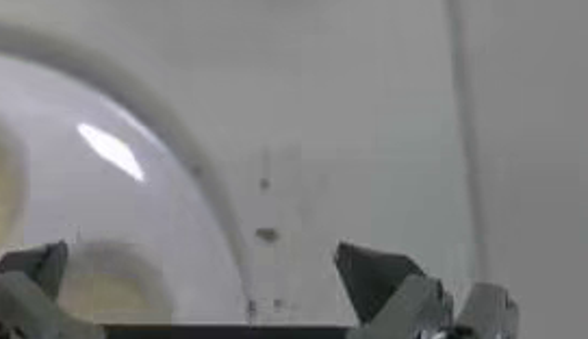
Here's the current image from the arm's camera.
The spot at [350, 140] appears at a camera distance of 43.2 cm.
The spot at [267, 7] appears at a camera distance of 41.5 cm.
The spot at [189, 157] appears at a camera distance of 38.6 cm.
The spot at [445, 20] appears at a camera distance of 46.6 cm.
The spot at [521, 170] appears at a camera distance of 48.4 cm.
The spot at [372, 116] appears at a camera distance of 43.9 cm.
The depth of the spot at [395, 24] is 45.0 cm.
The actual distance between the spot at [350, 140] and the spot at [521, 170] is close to 12.2 cm.
